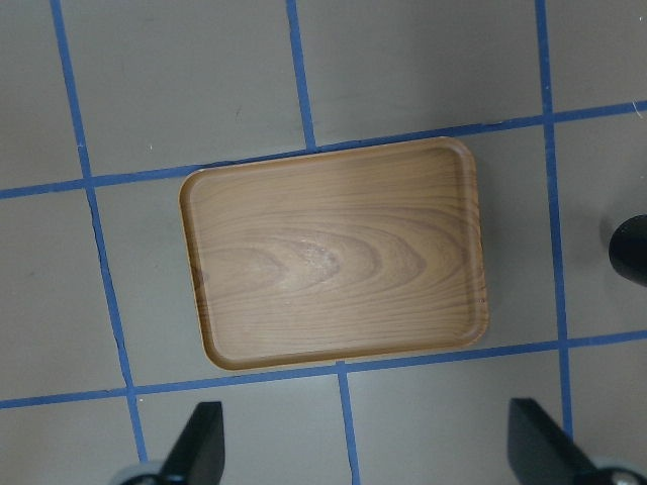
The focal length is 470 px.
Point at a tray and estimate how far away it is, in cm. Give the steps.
Position in the image: (338, 255)
Opposite edges: (192, 274), (479, 238)
Size in pixels = √((479 - 192)² + (274 - 238)²) = 289 px
Physical size ≈ 30.7 cm
Depth = focal length × physical size / size in pixels = 470 × 30.7 / 289 = 49.9 cm
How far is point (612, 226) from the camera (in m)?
0.486
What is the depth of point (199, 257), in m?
0.503
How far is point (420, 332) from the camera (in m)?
0.506
